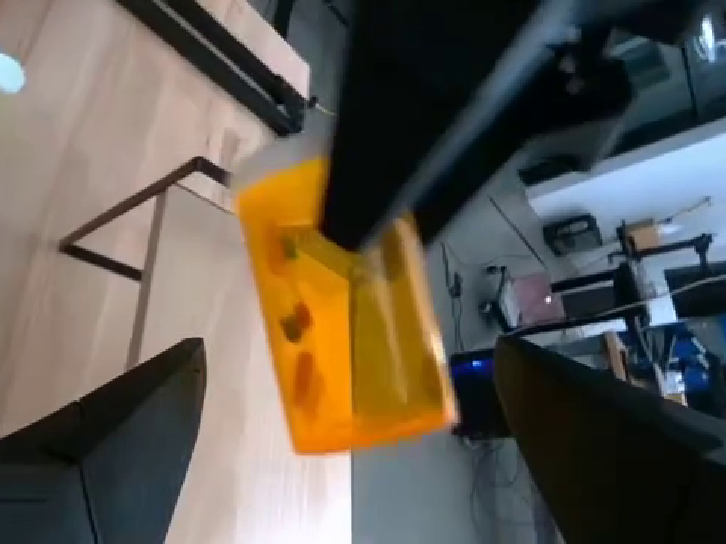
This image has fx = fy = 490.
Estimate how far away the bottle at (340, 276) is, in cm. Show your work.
True size ≈ 6.8 cm
Opposite edges: (312, 159), (381, 444)
Size in the image = √((381 − 312)² + (444 − 159)²) = 293 px
Distance = focal length × true size / size in the image = 490 × 6.8 / 293 = 11.4 cm
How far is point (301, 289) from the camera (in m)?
0.12
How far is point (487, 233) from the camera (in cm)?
397.8
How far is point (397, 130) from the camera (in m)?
0.09
